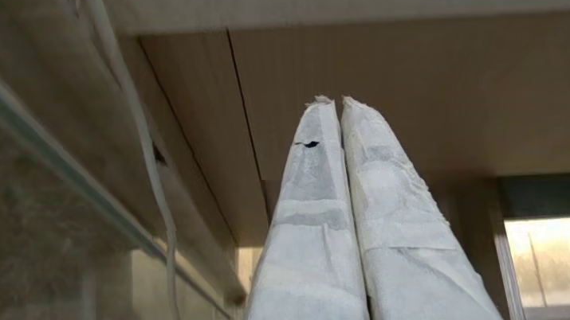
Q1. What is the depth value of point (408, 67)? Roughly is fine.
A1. 44 cm

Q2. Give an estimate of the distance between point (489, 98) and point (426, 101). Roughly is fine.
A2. 6 cm

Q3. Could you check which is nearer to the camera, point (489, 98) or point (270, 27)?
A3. point (270, 27)

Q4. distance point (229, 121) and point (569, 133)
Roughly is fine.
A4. 39 cm

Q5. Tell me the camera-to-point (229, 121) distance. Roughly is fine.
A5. 50 cm

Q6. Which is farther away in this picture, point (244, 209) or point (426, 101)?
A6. point (244, 209)

